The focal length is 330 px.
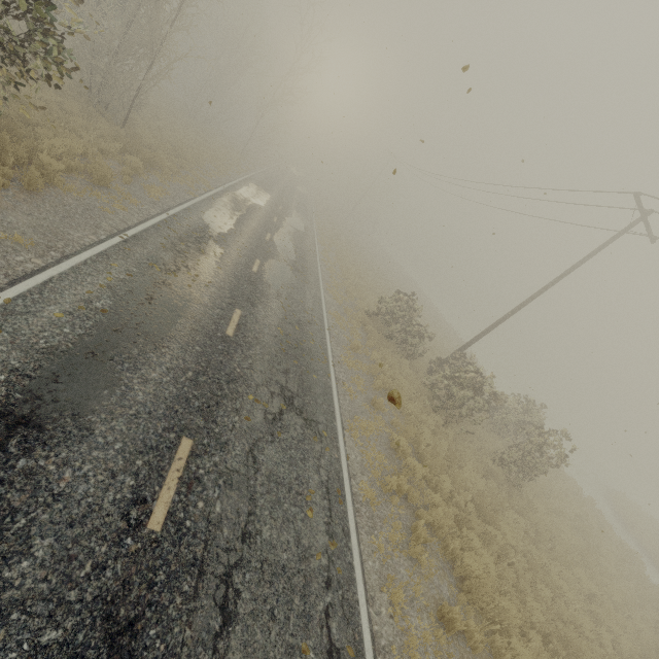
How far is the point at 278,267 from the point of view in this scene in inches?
598

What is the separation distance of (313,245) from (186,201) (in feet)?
36.0

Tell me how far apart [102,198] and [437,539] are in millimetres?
13478

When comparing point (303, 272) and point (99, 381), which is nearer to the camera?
point (99, 381)

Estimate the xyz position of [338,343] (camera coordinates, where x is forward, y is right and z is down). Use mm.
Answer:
(13609, 361, 574)

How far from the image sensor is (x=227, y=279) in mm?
10898

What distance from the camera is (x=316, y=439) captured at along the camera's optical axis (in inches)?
305

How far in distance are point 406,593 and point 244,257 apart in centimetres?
1170

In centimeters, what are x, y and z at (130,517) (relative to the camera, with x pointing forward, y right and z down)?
(416, -252, 237)

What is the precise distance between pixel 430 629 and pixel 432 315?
32.2 metres

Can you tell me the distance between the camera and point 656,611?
13688 millimetres

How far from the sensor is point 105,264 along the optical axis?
772 centimetres

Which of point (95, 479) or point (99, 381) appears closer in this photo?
point (95, 479)

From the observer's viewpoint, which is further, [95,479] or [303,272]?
[303,272]

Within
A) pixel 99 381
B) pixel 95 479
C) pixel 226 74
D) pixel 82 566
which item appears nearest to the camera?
pixel 82 566

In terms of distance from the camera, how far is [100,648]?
3.20 metres

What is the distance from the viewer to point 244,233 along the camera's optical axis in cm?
1578

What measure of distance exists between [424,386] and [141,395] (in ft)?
43.4

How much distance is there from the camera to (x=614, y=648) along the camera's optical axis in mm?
9625

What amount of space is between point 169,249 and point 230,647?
9519 mm

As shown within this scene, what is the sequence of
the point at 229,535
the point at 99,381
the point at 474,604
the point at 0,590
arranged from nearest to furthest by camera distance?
the point at 0,590
the point at 229,535
the point at 99,381
the point at 474,604
